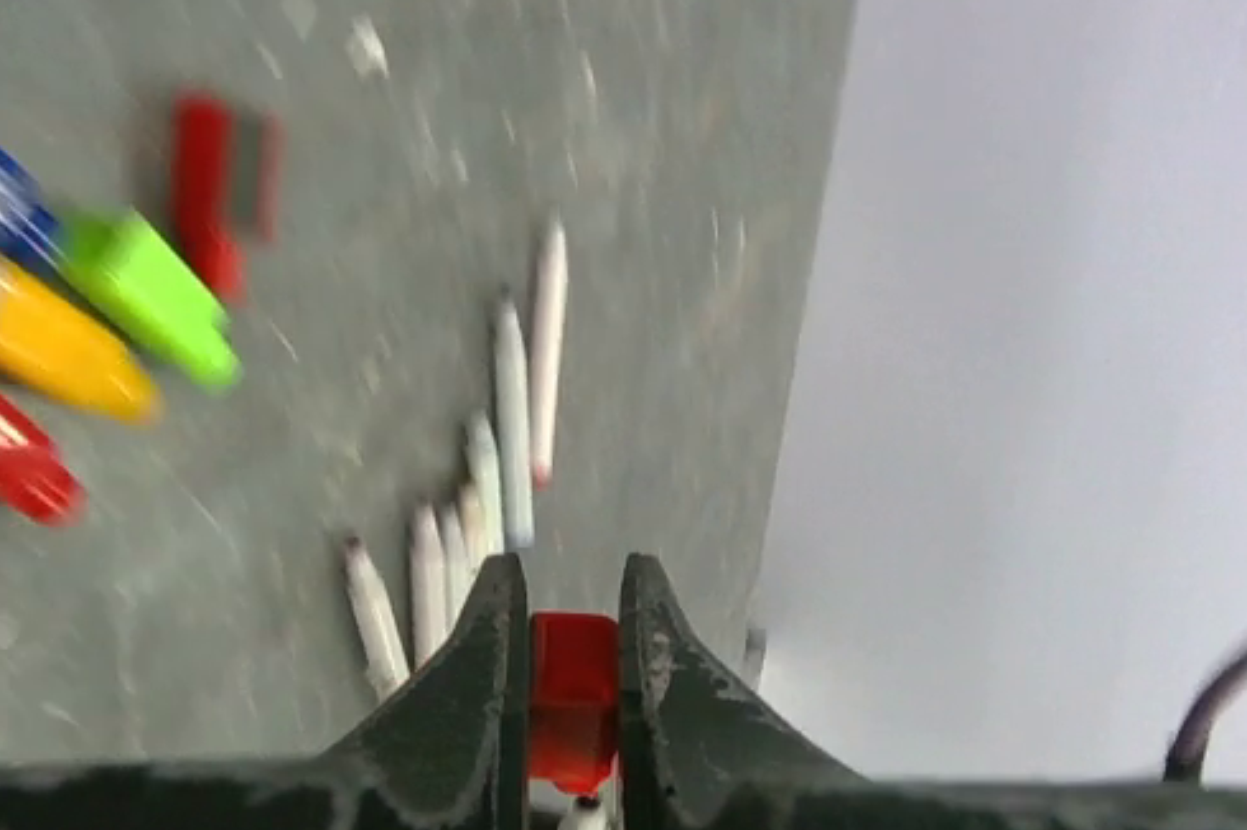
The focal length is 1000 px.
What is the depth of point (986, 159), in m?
0.66
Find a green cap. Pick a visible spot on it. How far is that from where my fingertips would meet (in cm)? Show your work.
Where the fingertips would meet: at (577, 573), depth ≈ 14.9 cm
Green cap: at (115, 260), depth ≈ 15.1 cm
Forward = object depth - fingertip depth = 15.1 - 14.9 = 0.2 cm
Right of the fingertips ≈ -7.1 cm
Down from the fingertips ≈ -4.7 cm
Straight-line distance = sqrt(forward^2 + right^2 + down^2) = sqrt(0.2^2 + (-7.1)^2 + (-4.7)^2) = 8.5 cm
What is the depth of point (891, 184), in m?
0.68
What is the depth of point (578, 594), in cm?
39.7
